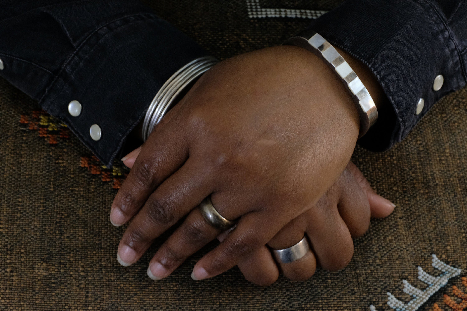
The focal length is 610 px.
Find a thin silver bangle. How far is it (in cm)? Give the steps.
Position in the image: (341, 73)
Opposite edges: (305, 31), (376, 120)
Span in pixels = sqrt((376 - 305)^2 + (120 - 31)^2) = 114 px
True span: about 6.2 cm
Distance from the camera = focal length * true span / span in pixels = 610 * 6.2 / 114 = 33.2 cm
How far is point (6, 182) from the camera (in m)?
0.362
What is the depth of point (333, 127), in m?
0.323
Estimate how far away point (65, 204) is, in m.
0.362
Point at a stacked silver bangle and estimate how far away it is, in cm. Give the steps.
Position in the image: (173, 90)
Opposite edges: (142, 133), (206, 56)
Span in pixels = sqrt((206 - 142)^2 + (133 - 56)^2) = 100 px
True span: about 5.9 cm
Distance from the camera = focal length * true span / span in pixels = 610 * 5.9 / 100 = 36.0 cm
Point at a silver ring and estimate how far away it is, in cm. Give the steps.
Position in the image: (292, 252)
Opposite edges: (275, 258), (309, 244)
Span in pixels = sqrt((309 - 275)^2 + (258 - 244)^2) = 37 px
True span: about 2.1 cm
Distance from the camera = focal length * true span / span in pixels = 610 * 2.1 / 37 = 34.6 cm
